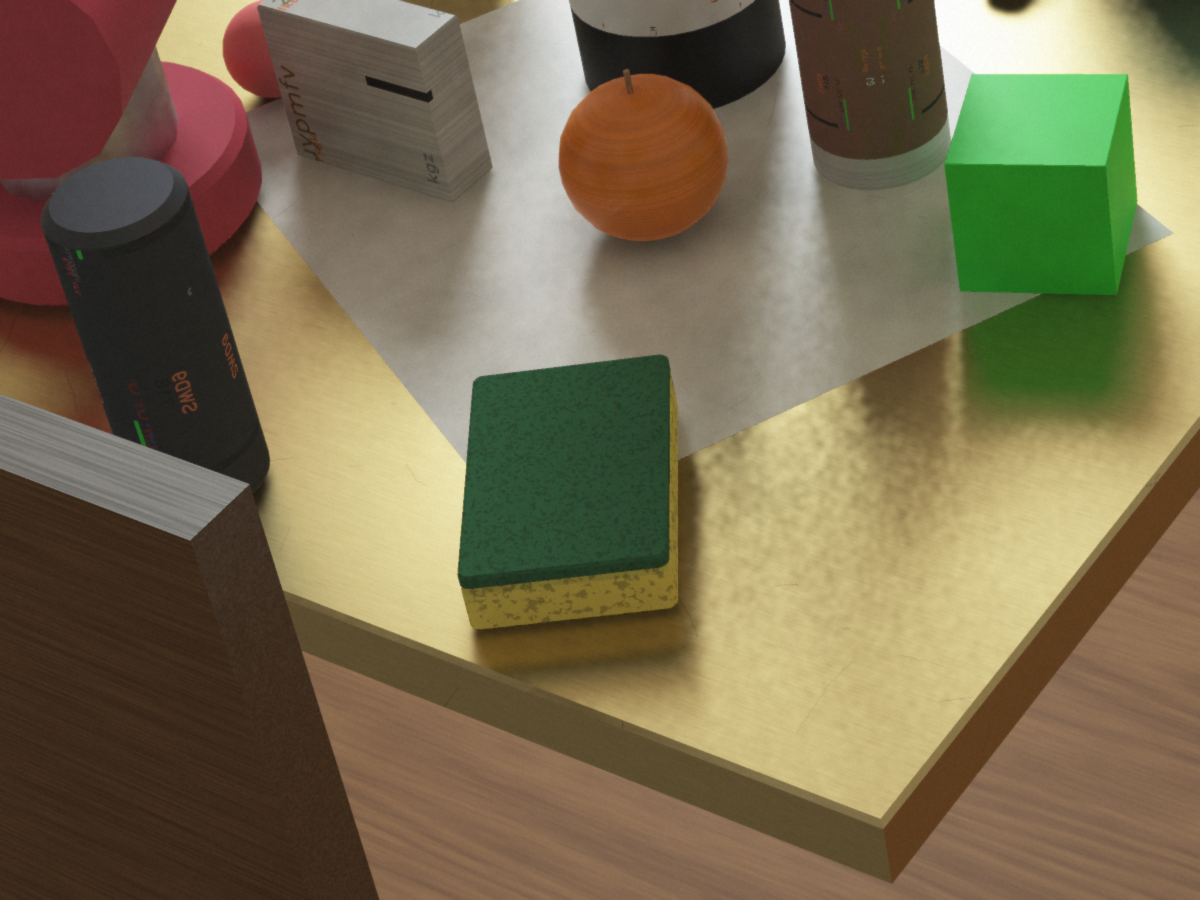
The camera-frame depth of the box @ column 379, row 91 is 1.31 m.
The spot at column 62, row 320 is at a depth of 1.31 m.
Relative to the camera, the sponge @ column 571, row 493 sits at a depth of 1.13 m.
